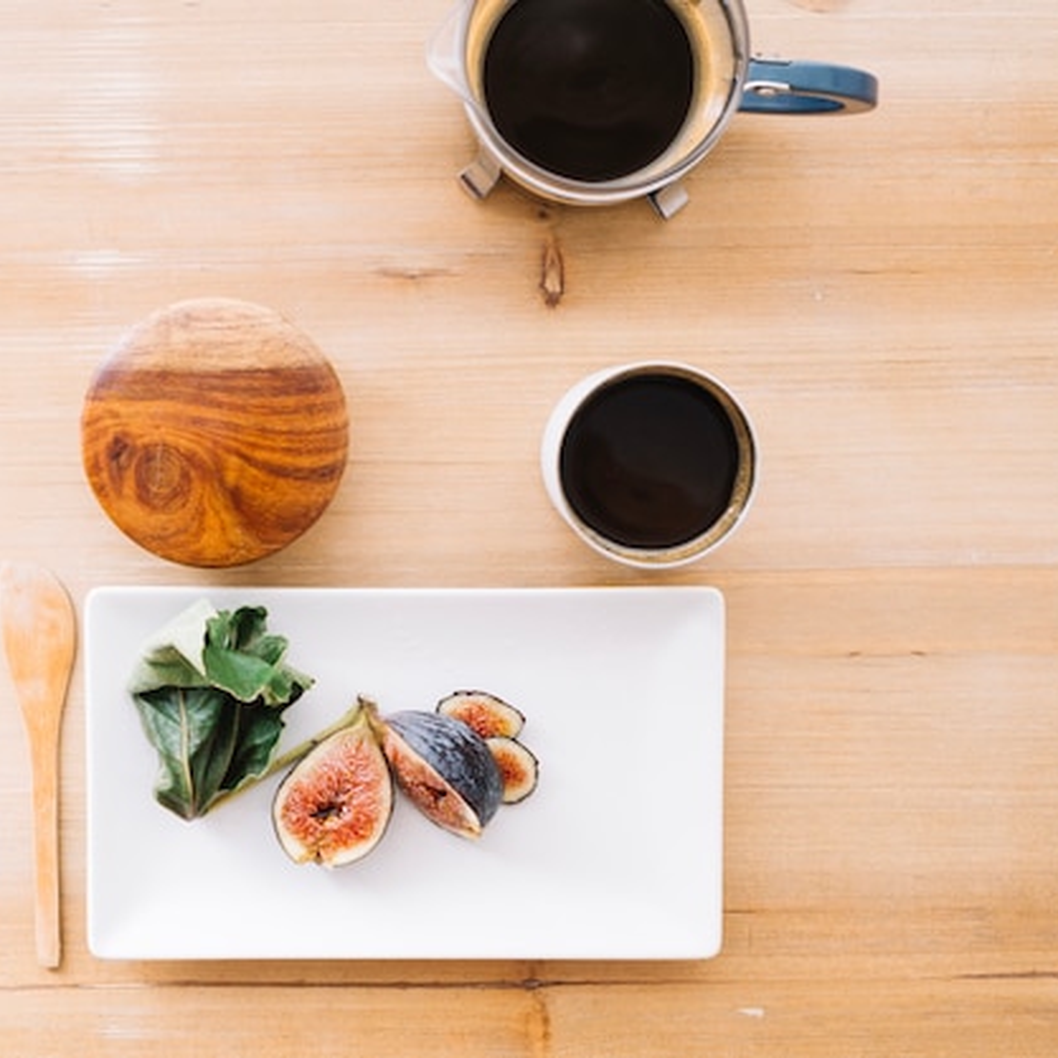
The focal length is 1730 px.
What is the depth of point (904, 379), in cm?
67.2
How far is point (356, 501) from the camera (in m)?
0.670
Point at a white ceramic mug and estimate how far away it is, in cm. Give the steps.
Position in the image: (650, 463)
Opposite edges: (546, 427), (752, 496)
Apparent size = √((752 − 546)² + (496 − 427)²) = 217 px
True size ≈ 7.8 cm
Distance from the camera = focal length × true size / apparent size = 1730 × 7.8 / 217 = 62.2 cm
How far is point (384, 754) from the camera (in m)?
0.648
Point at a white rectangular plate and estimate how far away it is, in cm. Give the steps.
Position in the image: (424, 876)
Opposite edges: (90, 815), (719, 759)
Apparent size = √((719 − 90)² + (815 − 759)²) = 631 px
True size ≈ 24.0 cm
Distance from the camera = focal length × true size / apparent size = 1730 × 24.0 / 631 = 65.8 cm
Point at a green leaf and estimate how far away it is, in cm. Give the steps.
Position in the image: (211, 704)
Opposite edges: (189, 818), (234, 610)
Apparent size = √((234 − 189)² + (818 − 610)²) = 213 px
True size ≈ 7.7 cm
Distance from the camera = focal length × true size / apparent size = 1730 × 7.7 / 213 = 62.5 cm
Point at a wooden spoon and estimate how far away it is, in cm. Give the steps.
Position in the image: (41, 719)
Opposite edges: (36, 567), (52, 967)
Apparent size = √((52 − 36)² + (967 − 567)²) = 400 px
True size ≈ 15.4 cm
Distance from the camera = focal length × true size / apparent size = 1730 × 15.4 / 400 = 66.6 cm
